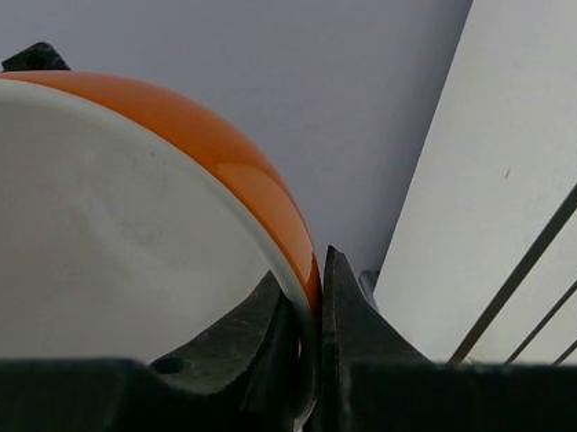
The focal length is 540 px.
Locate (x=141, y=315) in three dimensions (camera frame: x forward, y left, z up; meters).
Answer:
(0.180, 0.047, -0.032)

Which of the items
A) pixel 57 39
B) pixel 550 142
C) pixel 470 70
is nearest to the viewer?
pixel 550 142

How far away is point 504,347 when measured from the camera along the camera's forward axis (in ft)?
1.65

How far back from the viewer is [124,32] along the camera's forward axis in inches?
28.02

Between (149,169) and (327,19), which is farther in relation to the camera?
(327,19)

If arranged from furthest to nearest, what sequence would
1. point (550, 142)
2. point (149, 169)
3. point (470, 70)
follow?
point (470, 70) > point (550, 142) > point (149, 169)

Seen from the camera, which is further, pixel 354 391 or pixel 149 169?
pixel 149 169

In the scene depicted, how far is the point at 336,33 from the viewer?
730 mm

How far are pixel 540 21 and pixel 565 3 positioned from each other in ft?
0.12

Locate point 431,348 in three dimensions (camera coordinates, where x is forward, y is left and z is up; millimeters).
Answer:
(649, -174, -161)

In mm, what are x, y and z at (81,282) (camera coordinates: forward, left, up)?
(176, 64, -21)

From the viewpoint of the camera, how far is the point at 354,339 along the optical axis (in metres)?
0.09

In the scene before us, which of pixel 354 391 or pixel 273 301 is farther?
pixel 273 301

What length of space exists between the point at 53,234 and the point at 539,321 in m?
0.42

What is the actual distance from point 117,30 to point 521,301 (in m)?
0.58

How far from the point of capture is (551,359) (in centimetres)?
43.8

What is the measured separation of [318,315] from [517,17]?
567 millimetres

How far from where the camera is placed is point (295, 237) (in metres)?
0.12

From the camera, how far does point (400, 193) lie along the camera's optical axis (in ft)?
2.79

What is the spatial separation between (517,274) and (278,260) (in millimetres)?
263

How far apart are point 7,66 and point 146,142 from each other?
18.0 cm

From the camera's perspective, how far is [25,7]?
690 mm

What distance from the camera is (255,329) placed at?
91mm
